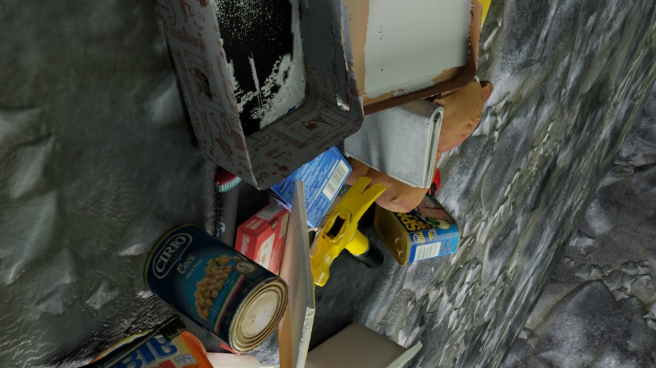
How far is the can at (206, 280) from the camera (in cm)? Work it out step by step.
Opposite edges: (151, 248), (276, 327)
Real size parallel to the image plane: about 13.2 cm
Size in pixels = sqrt((276 - 151)^2 + (327 - 248)^2) = 148 px
Focal length: about 610 px
Depth = focal length * real size / size in pixels = 610 * 13.2 / 148 = 54.4 cm
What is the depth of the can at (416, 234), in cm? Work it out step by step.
Opposite edges: (379, 237), (454, 219)
Real size parallel to the image plane: about 10.7 cm
Size in pixels = sqrt((454 - 379)^2 + (237 - 219)^2) = 77 px
Depth = focal length * real size / size in pixels = 610 * 10.7 / 77 = 84.8 cm
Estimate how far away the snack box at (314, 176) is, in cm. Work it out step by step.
Opposite edges: (269, 192), (340, 144)
Real size parallel to the image plane: about 9.1 cm
Size in pixels = sqrt((340 - 269)^2 + (192 - 144)^2) = 86 px
Depth = focal length * real size / size in pixels = 610 * 9.1 / 86 = 64.5 cm
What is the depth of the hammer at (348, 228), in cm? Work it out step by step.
Opposite edges: (383, 186), (315, 284)
Real size parallel to the image plane: about 14.9 cm
Size in pixels = sqrt((383 - 315)^2 + (284 - 186)^2) = 119 px
Depth = focal length * real size / size in pixels = 610 * 14.9 / 119 = 76.4 cm
